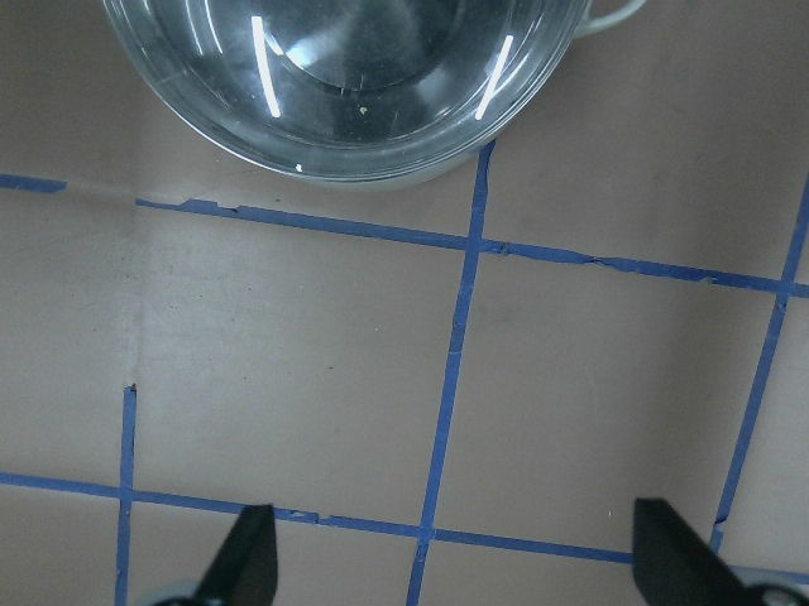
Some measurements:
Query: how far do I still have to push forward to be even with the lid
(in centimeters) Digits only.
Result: 23.5
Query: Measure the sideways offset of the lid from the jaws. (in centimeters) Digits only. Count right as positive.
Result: -5.0
